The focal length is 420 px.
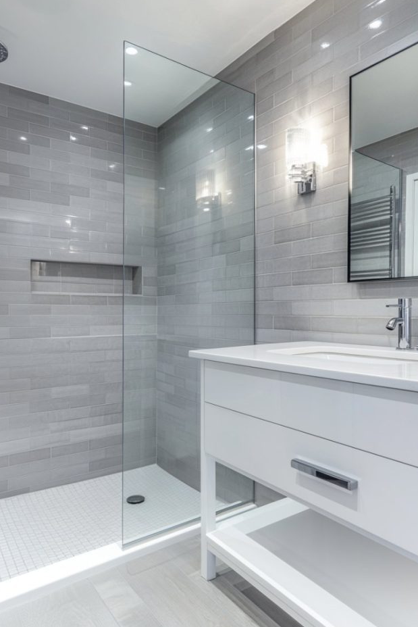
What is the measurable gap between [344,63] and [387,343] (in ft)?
3.85

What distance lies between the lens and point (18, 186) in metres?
2.62

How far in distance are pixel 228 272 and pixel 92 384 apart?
4.46 feet

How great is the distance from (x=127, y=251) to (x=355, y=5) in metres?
1.36

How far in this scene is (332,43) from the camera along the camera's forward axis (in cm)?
181

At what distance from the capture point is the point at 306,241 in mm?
1940

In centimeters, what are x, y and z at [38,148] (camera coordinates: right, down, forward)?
(-110, -106, 270)

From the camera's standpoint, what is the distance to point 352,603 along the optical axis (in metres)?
1.22

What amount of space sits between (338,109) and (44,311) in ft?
6.72

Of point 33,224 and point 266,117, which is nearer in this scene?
point 266,117

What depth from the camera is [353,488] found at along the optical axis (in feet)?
3.45

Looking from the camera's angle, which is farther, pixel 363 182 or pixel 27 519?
pixel 27 519

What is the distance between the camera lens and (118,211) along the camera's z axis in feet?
9.77

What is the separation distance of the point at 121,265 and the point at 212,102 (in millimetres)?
1349

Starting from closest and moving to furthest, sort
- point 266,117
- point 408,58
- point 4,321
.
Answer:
point 408,58, point 266,117, point 4,321

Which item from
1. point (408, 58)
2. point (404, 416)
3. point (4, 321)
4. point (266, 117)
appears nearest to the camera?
point (404, 416)

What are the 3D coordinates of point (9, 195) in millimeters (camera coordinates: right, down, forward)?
(-1235, -730, 2583)

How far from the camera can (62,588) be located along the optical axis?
159cm

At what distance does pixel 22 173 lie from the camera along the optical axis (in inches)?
104

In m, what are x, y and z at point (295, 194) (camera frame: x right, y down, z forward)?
(0.41, -0.57, 2.00)

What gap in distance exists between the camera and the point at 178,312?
2.01 meters

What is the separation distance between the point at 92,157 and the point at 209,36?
1.16m

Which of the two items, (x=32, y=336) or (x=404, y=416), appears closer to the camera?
(x=404, y=416)
